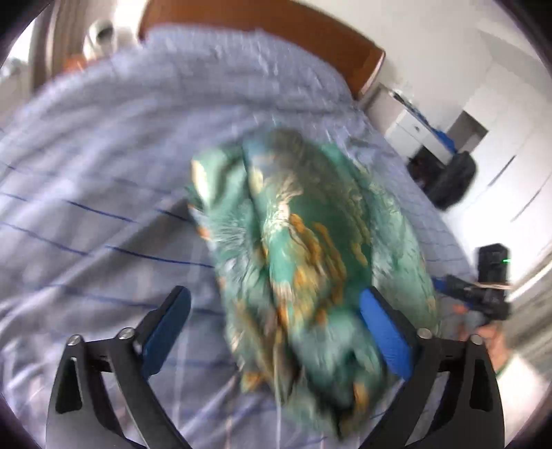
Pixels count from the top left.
(1) please estimate depth for point (x=145, y=325)
Solution: The camera is 6.6 centimeters from point (x=145, y=325).
(2) please estimate depth for the dark bag at (x=452, y=180)
Solution: The camera is 157.2 centimeters from the dark bag at (x=452, y=180).
(3) please estimate depth for point (x=200, y=110)
Solution: The camera is 34.0 centimeters from point (x=200, y=110).
(4) please estimate depth for point (x=193, y=60)
Solution: The camera is 59.0 centimeters from point (x=193, y=60).
(5) please estimate depth for point (x=92, y=215)
Solution: The camera is 14.3 centimeters from point (x=92, y=215).
(6) please estimate depth for point (x=417, y=226)
Solution: The camera is 44.7 centimeters from point (x=417, y=226).
(7) Could you figure out which of point (x=261, y=70) and point (x=395, y=338) is farther away?
Solution: I'd go with point (x=261, y=70).
